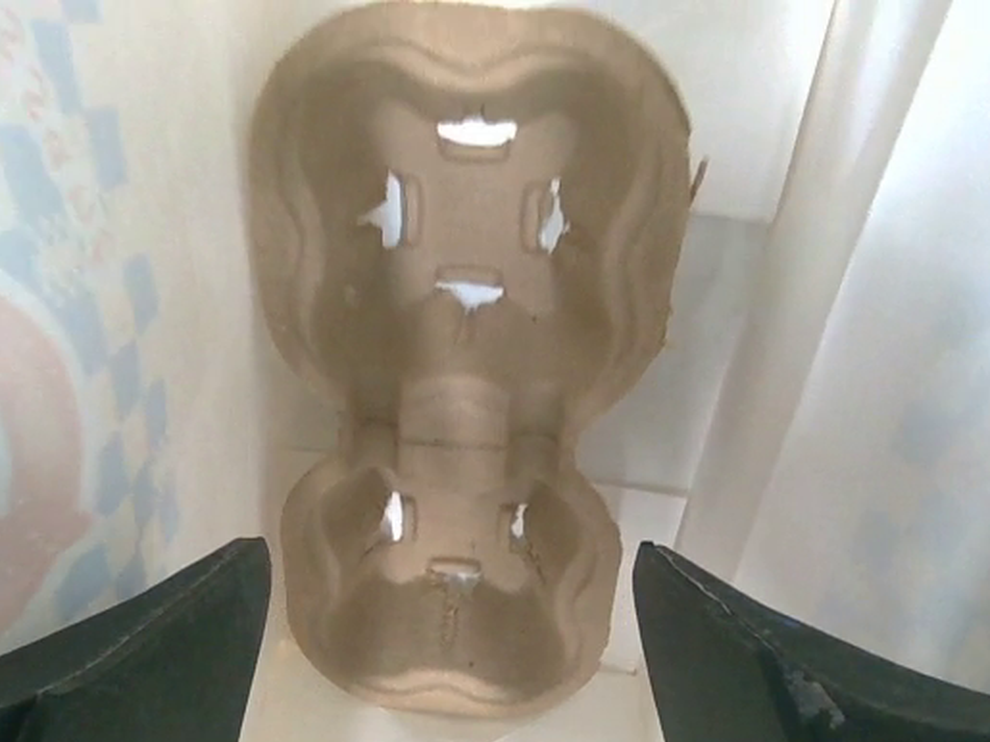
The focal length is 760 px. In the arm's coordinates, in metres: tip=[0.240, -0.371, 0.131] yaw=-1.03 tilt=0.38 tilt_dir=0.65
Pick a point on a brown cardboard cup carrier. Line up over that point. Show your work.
Brown cardboard cup carrier: pixel (456, 385)
Going straight down, the gripper lands at: (465, 412)
Offset right in the image ≈ -0.003 m
Offset up in the image ≈ 0.007 m
Image right, in the arm's axes = (cos(yaw), sin(yaw)) = (cos(-1.03), sin(-1.03)) = (0.515, -0.857)
Image up, in the arm's axes = (-sin(yaw), cos(yaw)) = (0.857, 0.515)
Move = offset right × image right + offset up × image up = -0.003 × (0.515, -0.857) + 0.007 × (0.857, 0.515) = (0.004, 0.006) m
Target = tip + move = (0.240, -0.371) + (0.004, 0.006) = (0.244, -0.365) m
Distance to move = √(0.004² + 0.006²) = 0.007 m
Lined up to begin with (within 0.02 m)? 0.007 < 0.02, so yes
